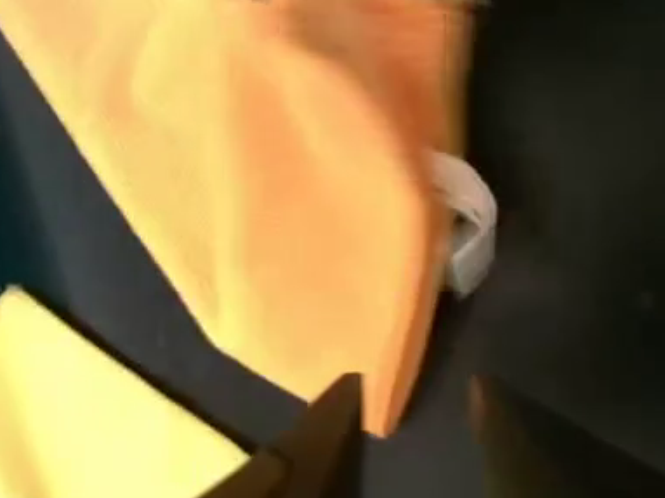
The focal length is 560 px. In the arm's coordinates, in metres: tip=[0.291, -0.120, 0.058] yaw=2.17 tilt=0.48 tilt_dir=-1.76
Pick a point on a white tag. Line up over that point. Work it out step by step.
White tag: at (469, 196)
Spot straight below the gripper: (476, 363)
Error right in the picture ≈ 0.001 m
Error up in the picture ≈ 0.048 m
Picture right, in the arm's axes = (cos(yaw), sin(yaw)) = (cos(2.17), sin(2.17)) = (-0.564, 0.826)
Picture up, in the arm's axes = (-sin(yaw), cos(yaw)) = (-0.826, -0.564)
Move = error right · picture right + error up · picture up = 0.001 · (-0.564, 0.826) + 0.048 · (-0.826, -0.564) = (-0.040, -0.026) m
Goal = tip + move = (0.291, -0.120) + (-0.040, -0.026) = (0.251, -0.146) m
Length of the move = √((-0.040)² + (-0.026)²) = 0.048 m
Lined up before moving (within 0.02 m)? 0.048 ≥ 0.02, so no
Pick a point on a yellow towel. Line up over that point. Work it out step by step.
Yellow towel: at (79, 445)
Spot straight below the gripper: (476, 363)
Error right in the picture ≈ -0.162 m
Error up in the picture ≈ -0.040 m
Picture right, in the arm's axes = (cos(yaw), sin(yaw)) = (cos(2.17), sin(2.17)) = (-0.564, 0.826)
Picture up, in the arm's axes = (-sin(yaw), cos(yaw)) = (-0.826, -0.564)
Move = error right · picture right + error up · picture up = -0.162 · (-0.564, 0.826) + (-0.040) · (-0.826, -0.564) = (0.124, -0.111) m
Goal = tip + move = (0.291, -0.120) + (0.124, -0.111) = (0.415, -0.231) m
Length of the move = √(0.124² + (-0.111)²) = 0.166 m
Lined up before moving (within 0.02 m)? 0.166 ≥ 0.02, so no
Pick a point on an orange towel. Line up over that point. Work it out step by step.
Orange towel: at (252, 108)
Spot straight below the gripper: (476, 363)
Error right in the picture ≈ -0.064 m
Error up in the picture ≈ 0.079 m
Picture right, in the arm's axes = (cos(yaw), sin(yaw)) = (cos(2.17), sin(2.17)) = (-0.564, 0.826)
Picture up, in the arm's axes = (-sin(yaw), cos(yaw)) = (-0.826, -0.564)
Move = error right · picture right + error up · picture up = -0.064 · (-0.564, 0.826) + 0.079 · (-0.826, -0.564) = (-0.029, -0.097) m
Goal = tip + move = (0.291, -0.120) + (-0.029, -0.097) = (0.262, -0.217) m
Length of the move = √((-0.029)² + (-0.097)²) = 0.101 m
Lined up before moving (within 0.02 m)? 0.101 ≥ 0.02, so no
